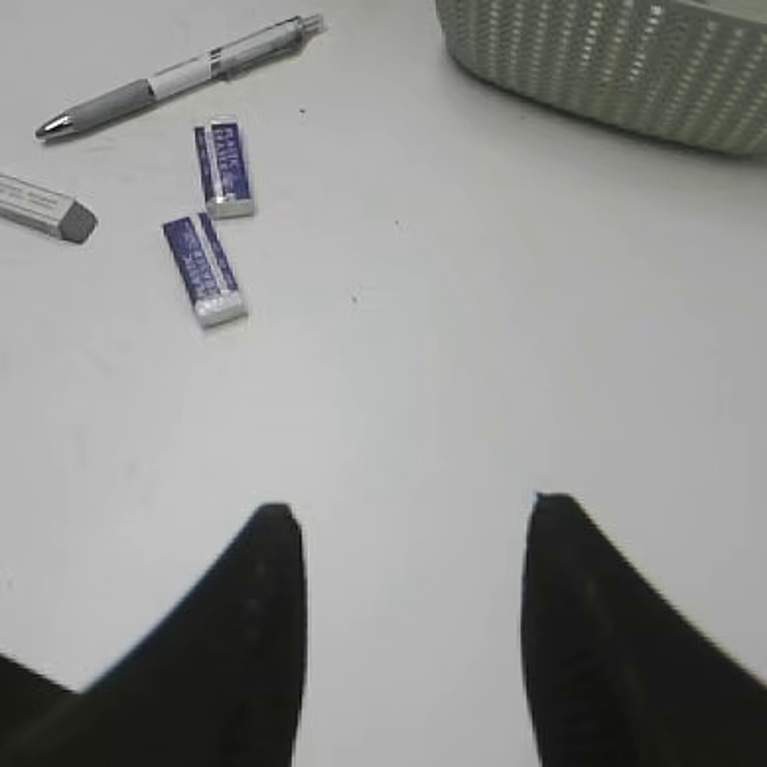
Where does the pen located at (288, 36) lie vertically with respect to the gripper's line of approach, according to the wrist camera? Report lengths in meters.

0.028 m up

gripper to the pen: go left or go right?

left

I need the offset from my fingertips to the basket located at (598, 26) along my own left/right, up/down and forward/back axes. Report lengths in meters.

0.080 m to the right, 0.038 m up, 0.325 m forward

Approach-axis distance from fingertips to the pen, please. Report lengths in meters.

about 0.391 m

